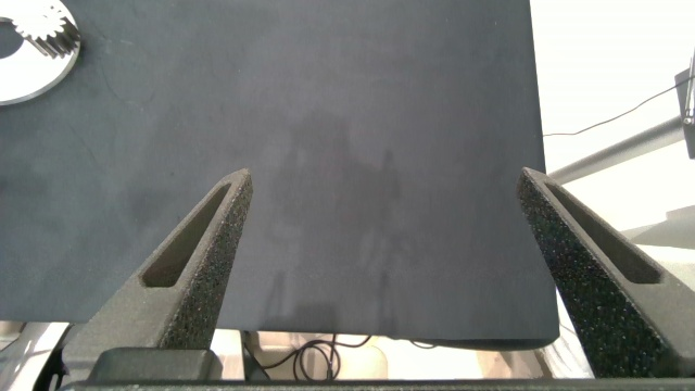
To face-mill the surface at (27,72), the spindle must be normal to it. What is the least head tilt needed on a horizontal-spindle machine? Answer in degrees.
89

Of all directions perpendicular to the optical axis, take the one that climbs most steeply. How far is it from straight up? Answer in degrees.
74

